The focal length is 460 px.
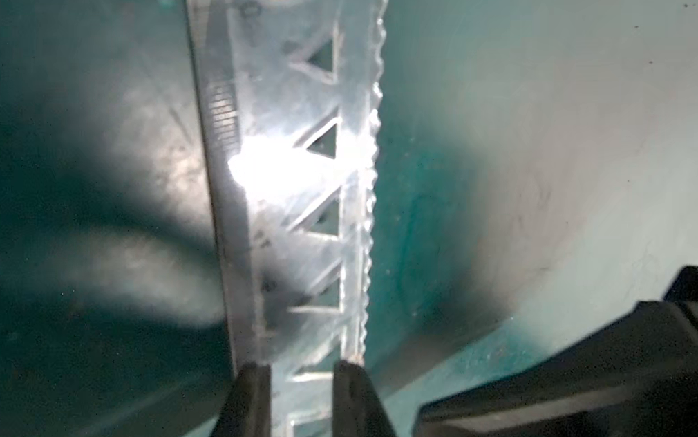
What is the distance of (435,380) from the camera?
17.6 centimetres

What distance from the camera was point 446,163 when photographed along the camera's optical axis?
0.382 feet

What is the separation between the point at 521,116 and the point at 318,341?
0.08 m

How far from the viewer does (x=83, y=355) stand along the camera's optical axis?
7.1 centimetres

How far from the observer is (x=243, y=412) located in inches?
3.26

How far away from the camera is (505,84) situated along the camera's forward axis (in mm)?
118

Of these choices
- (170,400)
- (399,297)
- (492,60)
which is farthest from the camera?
(399,297)

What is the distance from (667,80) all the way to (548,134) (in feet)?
0.33

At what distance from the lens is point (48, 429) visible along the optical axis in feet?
0.24

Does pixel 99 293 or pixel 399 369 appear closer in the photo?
pixel 99 293

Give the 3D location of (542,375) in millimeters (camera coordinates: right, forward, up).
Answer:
(52, 141, -38)

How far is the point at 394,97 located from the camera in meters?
0.09

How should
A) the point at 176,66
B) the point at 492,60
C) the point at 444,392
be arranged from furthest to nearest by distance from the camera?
the point at 444,392, the point at 492,60, the point at 176,66

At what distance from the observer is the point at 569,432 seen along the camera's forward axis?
0.524 feet

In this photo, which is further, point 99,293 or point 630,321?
point 630,321

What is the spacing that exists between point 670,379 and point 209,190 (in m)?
0.13

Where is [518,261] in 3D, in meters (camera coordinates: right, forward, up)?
(0.060, 0.181, -0.013)

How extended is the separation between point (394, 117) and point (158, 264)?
0.171 ft

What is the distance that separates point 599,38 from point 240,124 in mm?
126

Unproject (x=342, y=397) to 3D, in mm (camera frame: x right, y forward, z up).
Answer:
(-2, 91, -29)

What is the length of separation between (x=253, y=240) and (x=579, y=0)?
0.11 meters

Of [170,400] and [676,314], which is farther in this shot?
[676,314]

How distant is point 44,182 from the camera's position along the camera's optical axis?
0.178 feet
